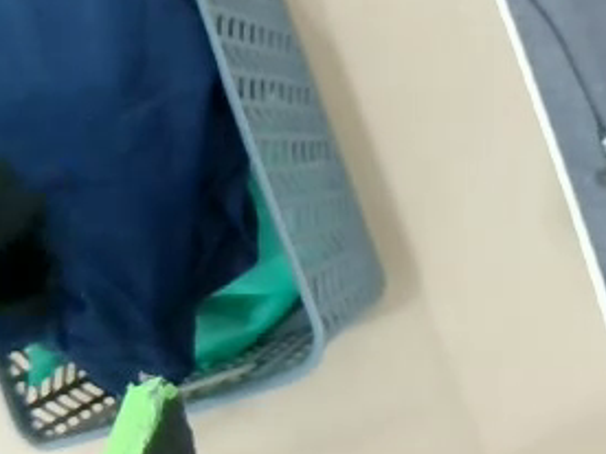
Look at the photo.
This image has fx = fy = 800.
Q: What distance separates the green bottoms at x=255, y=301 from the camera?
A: ~471mm
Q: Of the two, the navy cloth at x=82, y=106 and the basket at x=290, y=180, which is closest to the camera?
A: the navy cloth
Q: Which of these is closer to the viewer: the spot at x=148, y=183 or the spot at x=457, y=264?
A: the spot at x=148, y=183
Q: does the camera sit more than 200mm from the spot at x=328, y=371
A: yes
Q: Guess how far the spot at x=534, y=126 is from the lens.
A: ~438mm
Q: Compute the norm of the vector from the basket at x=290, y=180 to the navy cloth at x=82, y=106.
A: ~113mm
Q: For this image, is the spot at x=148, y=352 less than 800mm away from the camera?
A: yes
